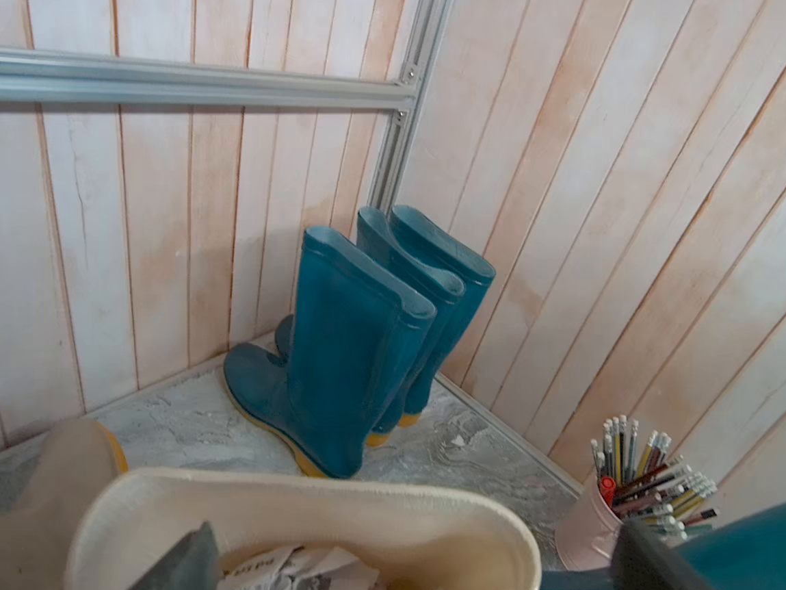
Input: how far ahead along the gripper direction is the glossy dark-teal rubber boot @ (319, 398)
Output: About 342 mm.
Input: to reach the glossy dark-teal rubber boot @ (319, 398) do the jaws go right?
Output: Nope.
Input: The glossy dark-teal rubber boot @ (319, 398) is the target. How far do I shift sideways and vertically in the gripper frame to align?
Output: Left: 107 mm and down: 252 mm.
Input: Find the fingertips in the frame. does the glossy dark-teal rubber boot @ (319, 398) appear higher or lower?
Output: Higher.
